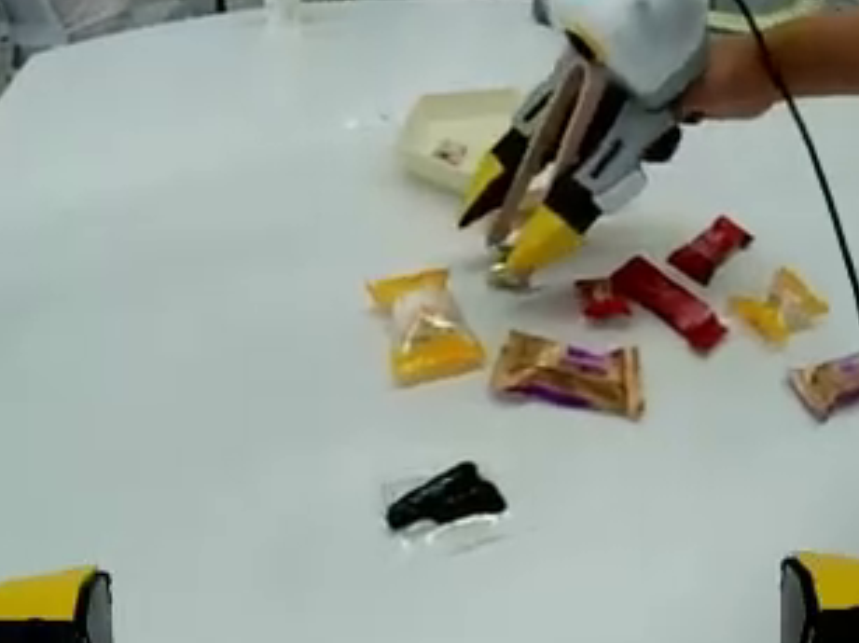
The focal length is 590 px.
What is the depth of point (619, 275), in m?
0.39
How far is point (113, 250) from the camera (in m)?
0.39
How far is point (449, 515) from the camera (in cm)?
25.0
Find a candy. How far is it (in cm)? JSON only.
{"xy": [535, 370], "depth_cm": 30.4}
